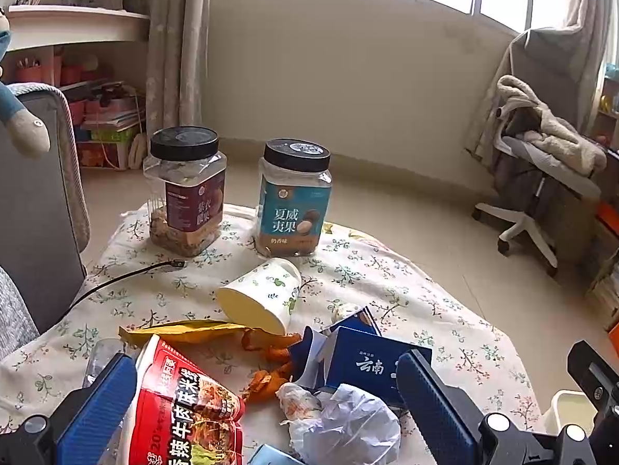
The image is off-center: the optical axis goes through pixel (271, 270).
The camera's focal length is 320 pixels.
Measured from the camera, what are the coordinates of the paper cup along x right, y down, z forward? Please use metres.
(-0.007, 0.034, 0.336)
